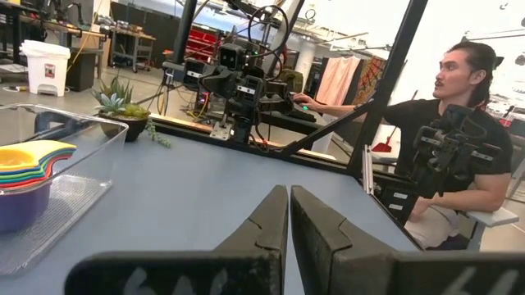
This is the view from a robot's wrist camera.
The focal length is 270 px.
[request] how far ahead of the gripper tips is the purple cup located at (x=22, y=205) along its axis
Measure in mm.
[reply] roughly 110 millimeters
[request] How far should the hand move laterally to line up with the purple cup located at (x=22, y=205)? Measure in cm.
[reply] left: 23.1 centimeters
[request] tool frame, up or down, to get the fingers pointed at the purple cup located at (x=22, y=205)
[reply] down
